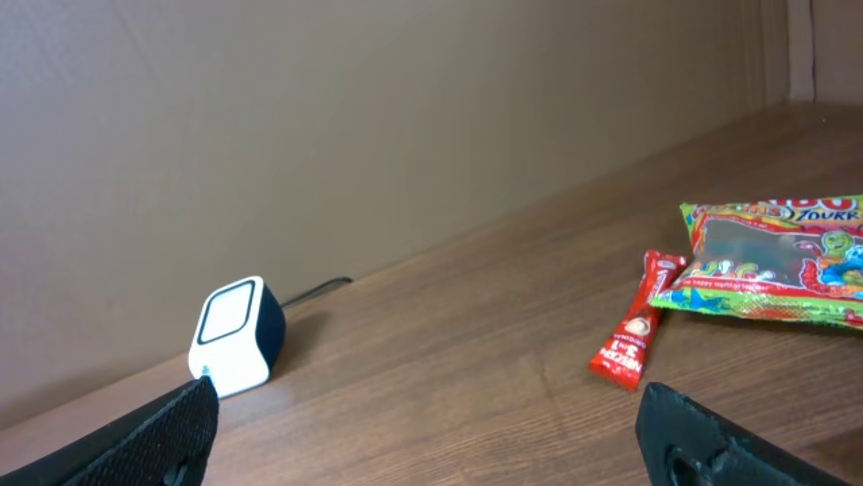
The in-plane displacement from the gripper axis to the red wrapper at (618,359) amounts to 138 mm to the right and 139 mm down.
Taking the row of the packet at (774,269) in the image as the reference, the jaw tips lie below it.
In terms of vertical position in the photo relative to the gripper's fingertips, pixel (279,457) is further down.
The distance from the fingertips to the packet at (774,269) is 328 mm.
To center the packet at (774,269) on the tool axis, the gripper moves 246 mm to the right and 75 mm down.
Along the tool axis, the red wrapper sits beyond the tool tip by 183 mm.
